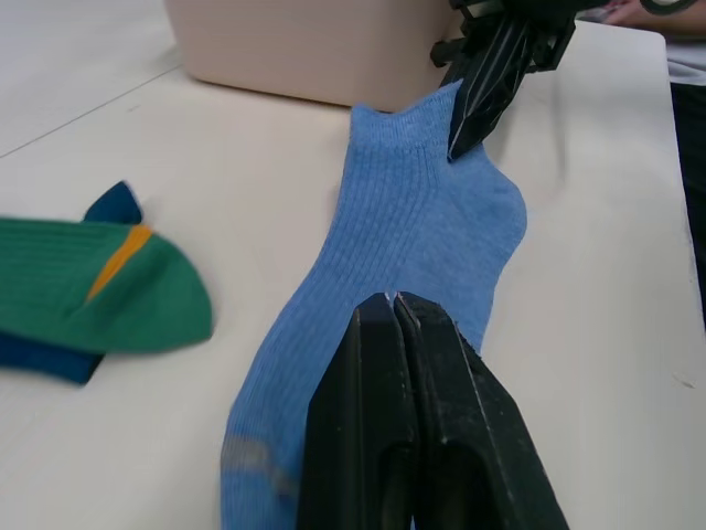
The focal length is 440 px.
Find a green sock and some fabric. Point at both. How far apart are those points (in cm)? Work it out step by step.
Green sock: at (86, 286), depth ≈ 15.7 cm
Fabric: at (430, 226), depth ≈ 18.7 cm
Gap in the image plane ≈ 13.2 cm
Depth gap = 18.7 − 15.7 = 3.0 cm
Straight-line distance = √(gap in the image plane² + depth gap²) = √(13.2² + 3.0²) = 13.5 cm
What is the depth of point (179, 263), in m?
0.178
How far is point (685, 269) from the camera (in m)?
0.218
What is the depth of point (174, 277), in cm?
17.4
